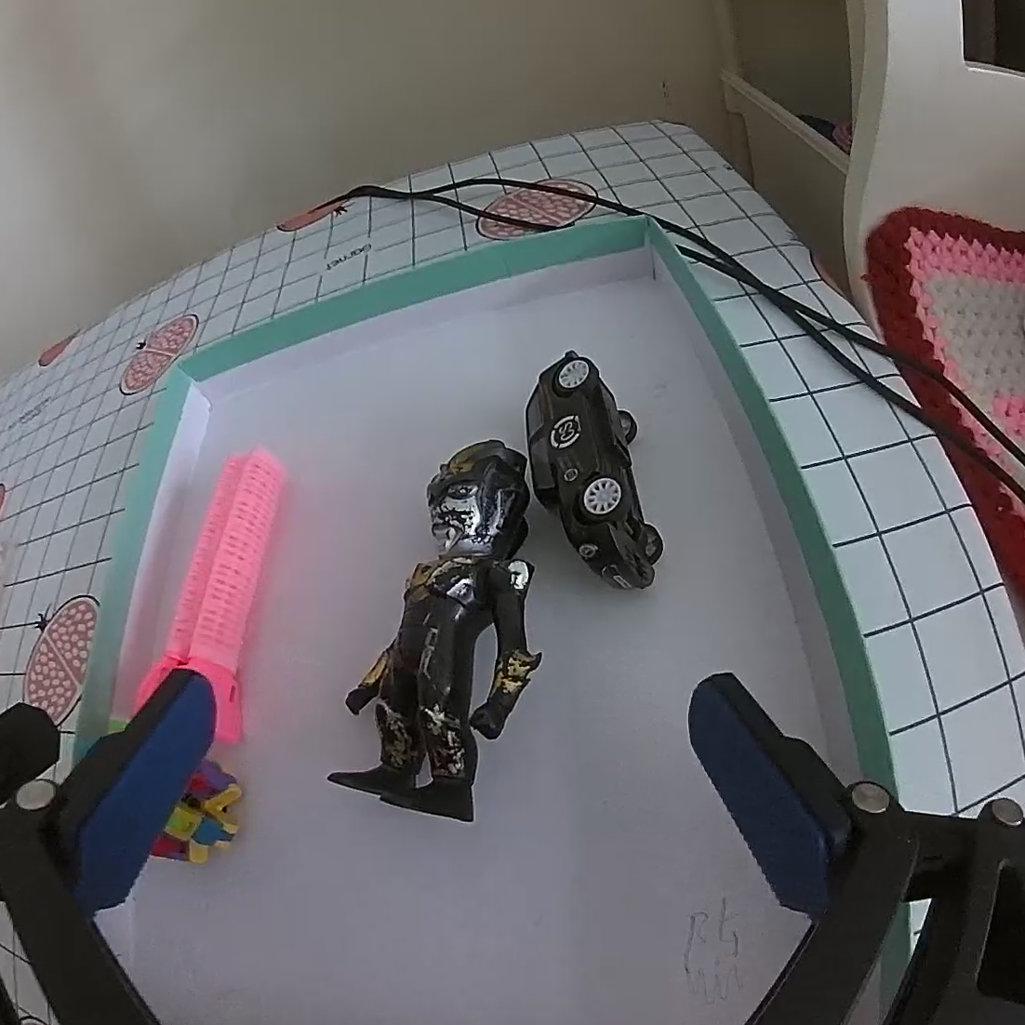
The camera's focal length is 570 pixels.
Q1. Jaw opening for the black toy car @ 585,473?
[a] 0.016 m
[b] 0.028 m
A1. [b] 0.028 m

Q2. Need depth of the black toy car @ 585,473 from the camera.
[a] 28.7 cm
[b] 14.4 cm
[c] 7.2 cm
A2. [b] 14.4 cm

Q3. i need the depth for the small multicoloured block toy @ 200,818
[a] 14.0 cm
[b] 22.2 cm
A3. [a] 14.0 cm

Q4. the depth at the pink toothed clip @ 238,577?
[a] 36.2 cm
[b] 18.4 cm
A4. [b] 18.4 cm

